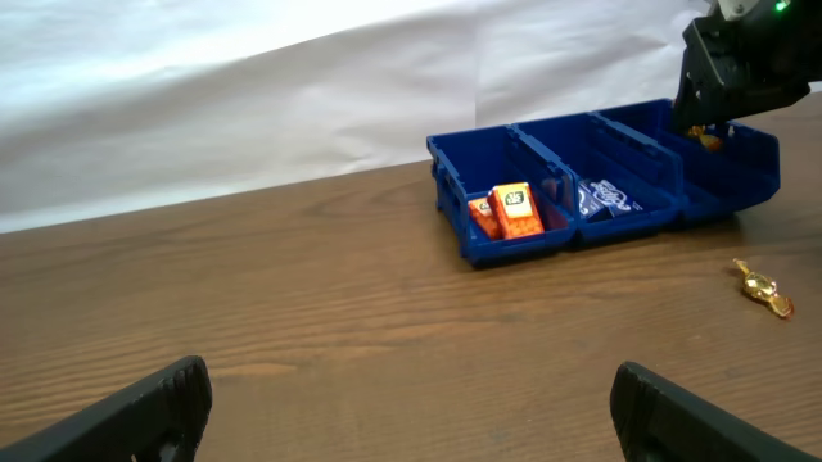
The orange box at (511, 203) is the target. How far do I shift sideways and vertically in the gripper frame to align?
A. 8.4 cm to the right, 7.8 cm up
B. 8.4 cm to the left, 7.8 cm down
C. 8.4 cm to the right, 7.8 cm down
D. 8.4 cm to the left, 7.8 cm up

C

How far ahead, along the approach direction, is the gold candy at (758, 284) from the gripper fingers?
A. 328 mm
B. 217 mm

B

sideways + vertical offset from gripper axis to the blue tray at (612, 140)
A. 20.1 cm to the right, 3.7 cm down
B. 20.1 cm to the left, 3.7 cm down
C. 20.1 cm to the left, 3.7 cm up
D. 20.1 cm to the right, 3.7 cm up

A

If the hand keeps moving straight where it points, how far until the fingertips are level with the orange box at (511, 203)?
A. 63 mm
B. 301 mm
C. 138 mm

B

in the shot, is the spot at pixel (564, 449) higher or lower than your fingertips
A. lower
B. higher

A

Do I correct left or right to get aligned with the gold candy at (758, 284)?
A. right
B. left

A

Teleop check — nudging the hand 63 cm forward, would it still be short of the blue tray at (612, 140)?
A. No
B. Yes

A

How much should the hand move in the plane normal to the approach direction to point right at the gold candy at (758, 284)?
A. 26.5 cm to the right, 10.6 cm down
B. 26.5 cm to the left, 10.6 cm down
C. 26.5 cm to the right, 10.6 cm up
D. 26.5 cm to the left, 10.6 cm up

A

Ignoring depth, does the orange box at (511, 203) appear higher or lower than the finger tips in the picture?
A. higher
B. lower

A

